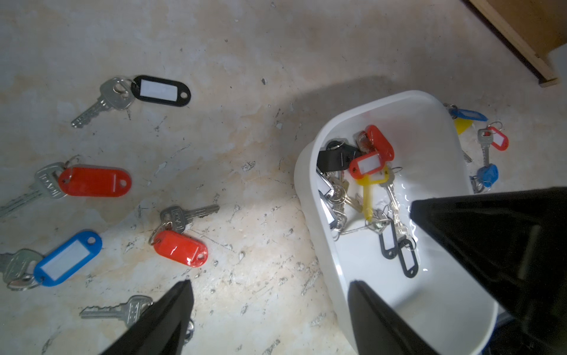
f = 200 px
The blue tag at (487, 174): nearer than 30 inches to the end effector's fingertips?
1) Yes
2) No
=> 1) Yes
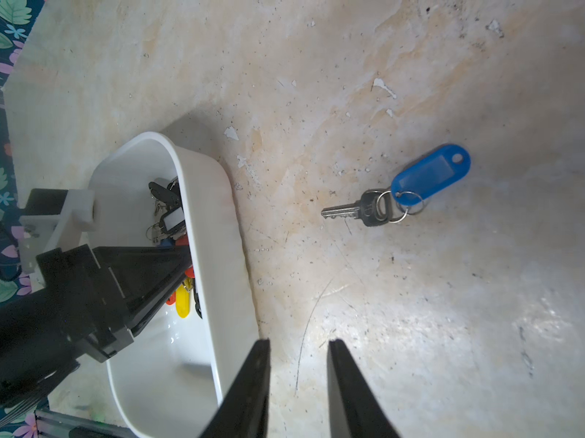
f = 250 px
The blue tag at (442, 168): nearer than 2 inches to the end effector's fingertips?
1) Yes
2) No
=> 2) No
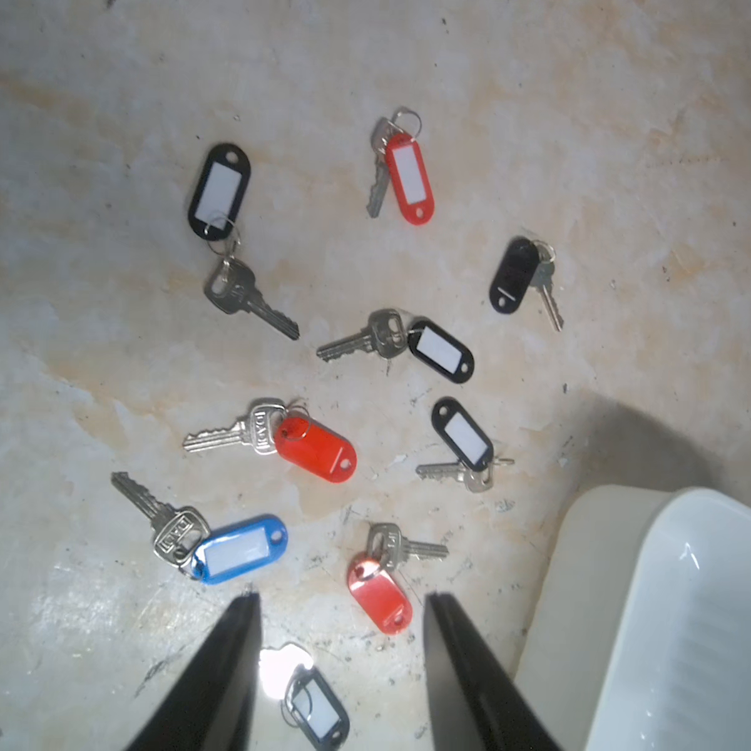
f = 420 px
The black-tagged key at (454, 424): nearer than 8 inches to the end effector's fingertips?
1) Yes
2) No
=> 1) Yes
